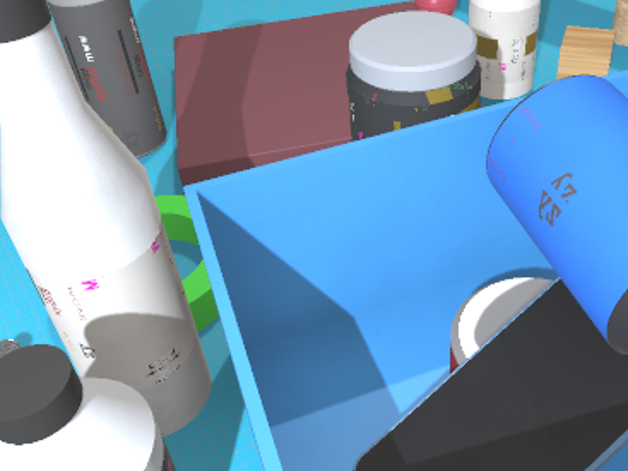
Along the camera's viewing axis, how much farther is the cube at x=586, y=52 than the phone at x=514, y=427?
A: 16.7 cm
B: 24.3 cm
B

Of the bottle at x=505, y=12 and the spot at x=596, y=310, which sits deeper in the scene?
A: the spot at x=596, y=310
B: the bottle at x=505, y=12
B

The spot at x=252, y=411 is how far from the camera?
A: 36.5 cm
B: 23.9 cm
B

What depth would a depth sensor at the camera report for the spot at x=247, y=381?
A: 11.2 cm
B: 16.7 cm
C: 24.9 cm
D: 37.1 cm
C

I need to know: is the spot at x=67, y=394 over 42 cm from the camera?
A: No
B: Yes
A

